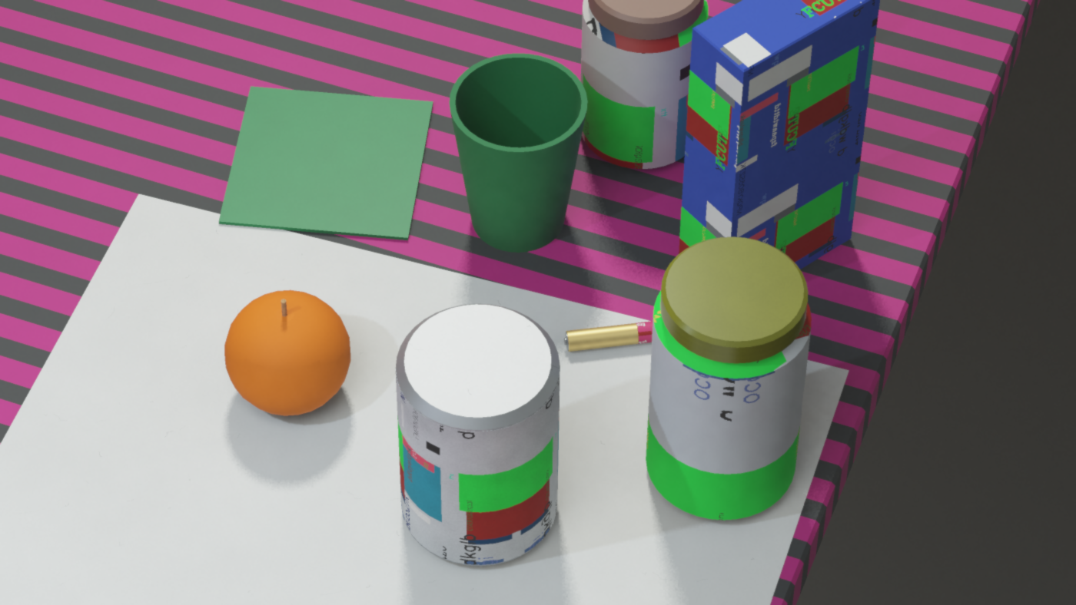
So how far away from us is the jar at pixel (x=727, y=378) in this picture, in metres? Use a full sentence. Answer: Relative to the camera, the jar at pixel (x=727, y=378) sits at a depth of 1.42 m.
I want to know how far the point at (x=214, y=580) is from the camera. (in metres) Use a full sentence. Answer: The range from the camera to the point at (x=214, y=580) is 1.49 m.
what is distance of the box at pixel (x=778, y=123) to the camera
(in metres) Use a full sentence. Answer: The distance from the camera to the box at pixel (x=778, y=123) is 1.51 m.
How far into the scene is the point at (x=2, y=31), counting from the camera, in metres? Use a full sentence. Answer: Measured from the camera, the point at (x=2, y=31) is 1.72 m away.
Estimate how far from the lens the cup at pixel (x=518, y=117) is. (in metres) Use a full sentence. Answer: The distance from the camera to the cup at pixel (x=518, y=117) is 1.62 m.
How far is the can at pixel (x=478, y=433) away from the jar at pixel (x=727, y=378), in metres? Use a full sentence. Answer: Between the can at pixel (x=478, y=433) and the jar at pixel (x=727, y=378), the distance is 0.11 m.
